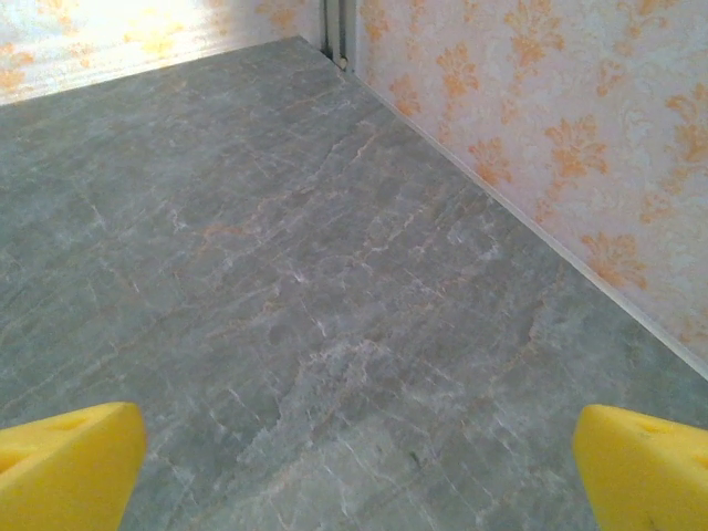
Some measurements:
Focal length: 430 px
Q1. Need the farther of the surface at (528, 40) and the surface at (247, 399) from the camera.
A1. The surface at (528, 40)

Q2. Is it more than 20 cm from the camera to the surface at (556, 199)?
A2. Yes

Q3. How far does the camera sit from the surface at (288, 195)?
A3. 34.0 cm

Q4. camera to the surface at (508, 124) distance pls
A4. 37.7 cm

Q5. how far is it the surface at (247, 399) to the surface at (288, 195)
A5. 16.5 cm

